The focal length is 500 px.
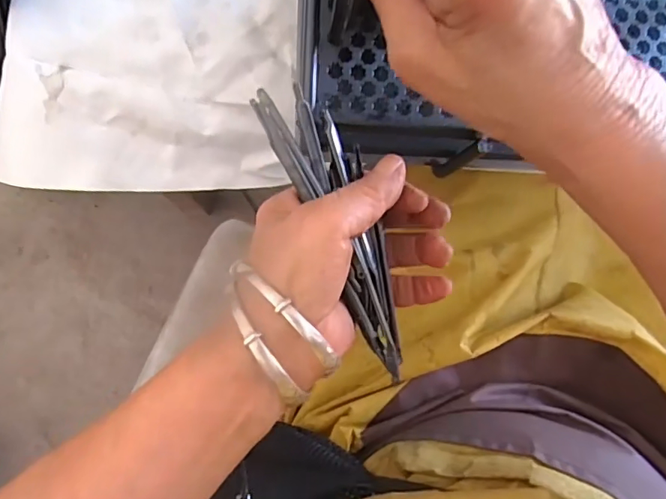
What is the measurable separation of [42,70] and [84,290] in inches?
22.45

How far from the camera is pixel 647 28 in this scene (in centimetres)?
34.8

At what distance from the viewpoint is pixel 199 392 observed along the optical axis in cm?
20.4

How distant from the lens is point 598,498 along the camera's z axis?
0.918 feet

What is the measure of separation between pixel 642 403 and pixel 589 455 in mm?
69

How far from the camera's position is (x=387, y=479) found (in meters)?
0.309

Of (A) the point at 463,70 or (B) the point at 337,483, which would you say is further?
(B) the point at 337,483

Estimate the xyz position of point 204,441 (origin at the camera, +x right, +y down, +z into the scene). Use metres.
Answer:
(-0.053, 0.080, 0.209)

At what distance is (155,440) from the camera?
0.663 feet

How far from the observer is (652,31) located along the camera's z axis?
1.140 feet

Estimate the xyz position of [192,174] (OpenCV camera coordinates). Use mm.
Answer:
(-100, -54, 360)

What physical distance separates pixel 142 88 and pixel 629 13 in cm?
33.2

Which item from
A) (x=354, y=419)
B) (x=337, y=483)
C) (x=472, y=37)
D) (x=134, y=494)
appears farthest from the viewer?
(x=354, y=419)

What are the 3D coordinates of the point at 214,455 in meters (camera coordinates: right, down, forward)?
(-0.050, 0.087, 0.213)

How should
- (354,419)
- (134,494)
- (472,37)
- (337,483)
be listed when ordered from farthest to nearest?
1. (354,419)
2. (337,483)
3. (134,494)
4. (472,37)

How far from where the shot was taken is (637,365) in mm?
337

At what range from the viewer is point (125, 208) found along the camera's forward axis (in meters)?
0.822

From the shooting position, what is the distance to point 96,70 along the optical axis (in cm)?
31.8

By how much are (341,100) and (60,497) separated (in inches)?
8.43

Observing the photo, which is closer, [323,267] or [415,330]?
[323,267]

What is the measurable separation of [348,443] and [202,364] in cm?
17.1

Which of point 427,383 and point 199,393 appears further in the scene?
point 427,383

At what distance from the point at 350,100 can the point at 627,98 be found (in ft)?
0.435
